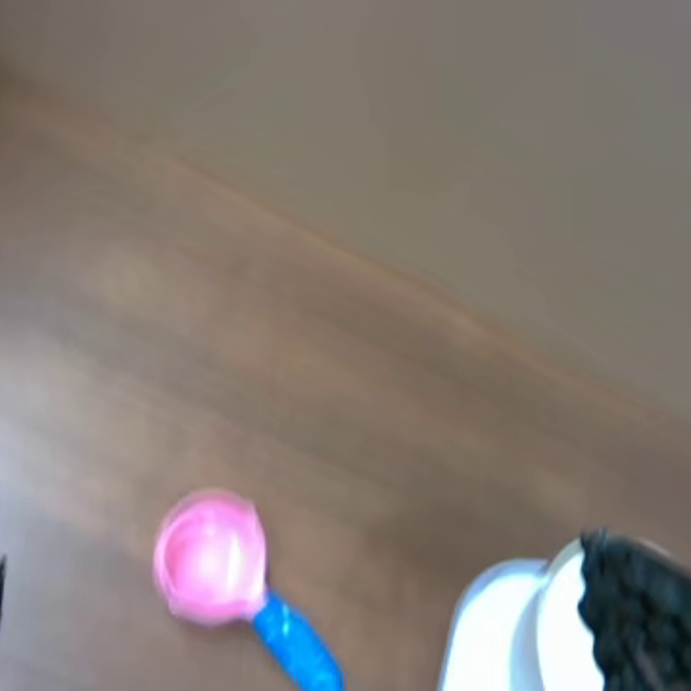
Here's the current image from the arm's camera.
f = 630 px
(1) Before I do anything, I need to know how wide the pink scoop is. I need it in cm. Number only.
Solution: 7.7
